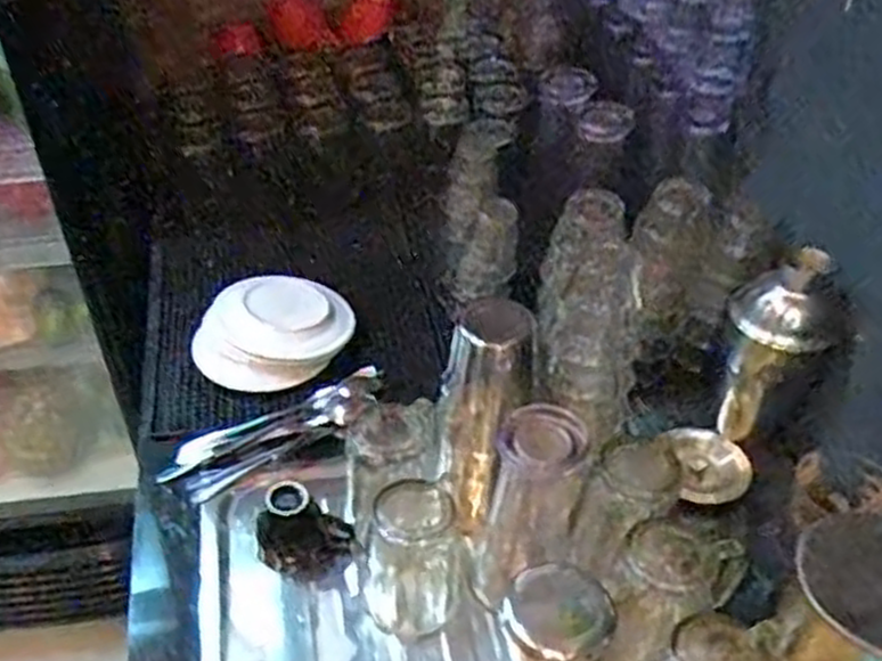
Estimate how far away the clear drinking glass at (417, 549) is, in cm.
67.9
